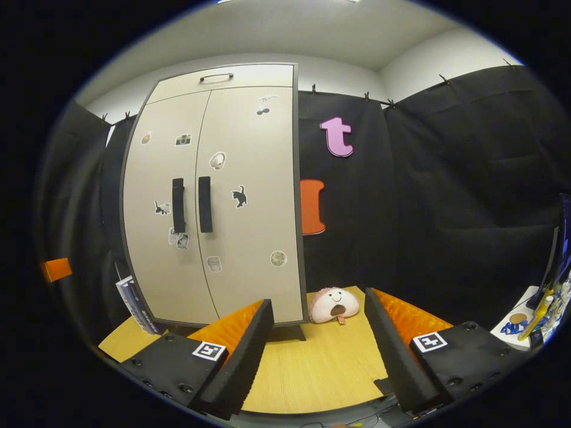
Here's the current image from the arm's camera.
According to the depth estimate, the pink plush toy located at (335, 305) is 0.681 meters from the camera.
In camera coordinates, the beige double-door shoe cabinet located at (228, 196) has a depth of 0.475 meters.
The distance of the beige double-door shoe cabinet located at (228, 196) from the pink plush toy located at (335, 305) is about 0.623 meters.
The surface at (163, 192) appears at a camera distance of 0.447 meters.
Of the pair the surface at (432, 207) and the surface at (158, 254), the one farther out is the surface at (432, 207).
